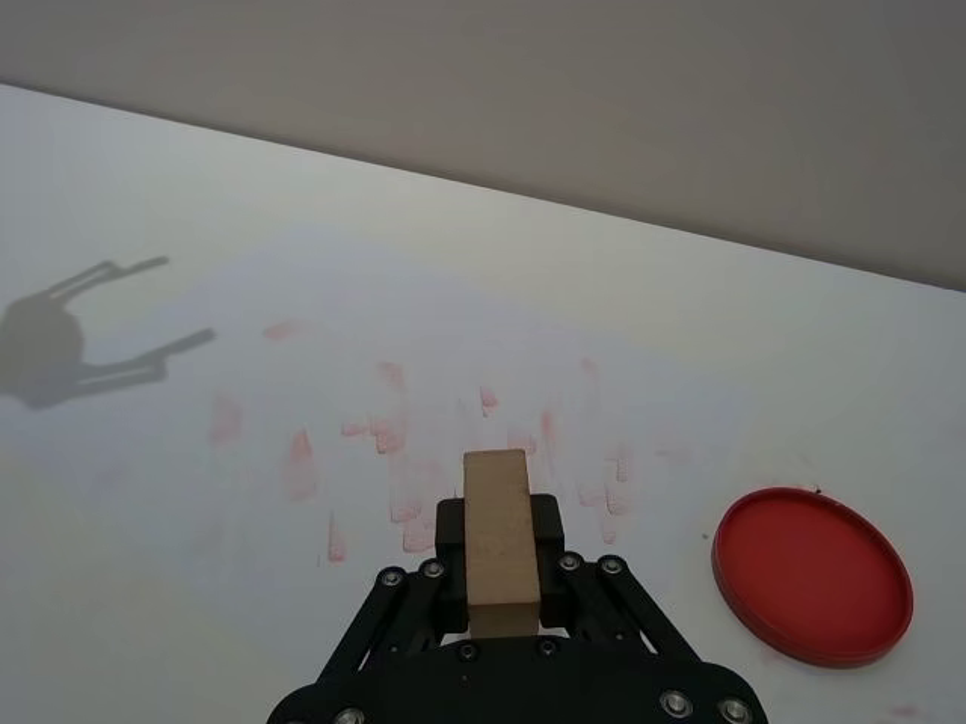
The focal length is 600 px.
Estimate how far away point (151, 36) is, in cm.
47.7
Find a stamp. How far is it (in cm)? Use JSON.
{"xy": [497, 506], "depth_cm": 15.3}
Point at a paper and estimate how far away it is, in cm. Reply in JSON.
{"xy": [439, 323], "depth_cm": 32.3}
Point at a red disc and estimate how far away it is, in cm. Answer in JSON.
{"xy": [814, 573], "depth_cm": 22.1}
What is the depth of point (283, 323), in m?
0.327
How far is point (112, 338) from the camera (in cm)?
32.3
